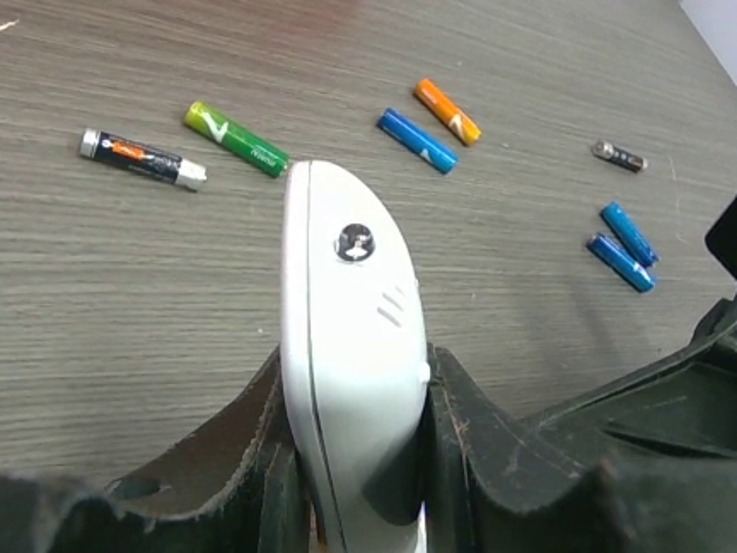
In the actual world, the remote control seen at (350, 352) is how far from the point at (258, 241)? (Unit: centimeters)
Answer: Roughly 17.1 cm.
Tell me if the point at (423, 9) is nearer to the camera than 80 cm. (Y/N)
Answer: Y.
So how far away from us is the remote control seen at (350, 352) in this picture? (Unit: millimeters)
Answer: 85 mm, roughly.
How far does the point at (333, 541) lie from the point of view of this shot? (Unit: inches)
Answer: Its depth is about 4.4 in.
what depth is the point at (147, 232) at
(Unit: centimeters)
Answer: I'd say 22.8 cm.
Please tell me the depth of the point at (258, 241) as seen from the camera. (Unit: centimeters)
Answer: Estimated at 25.1 cm.
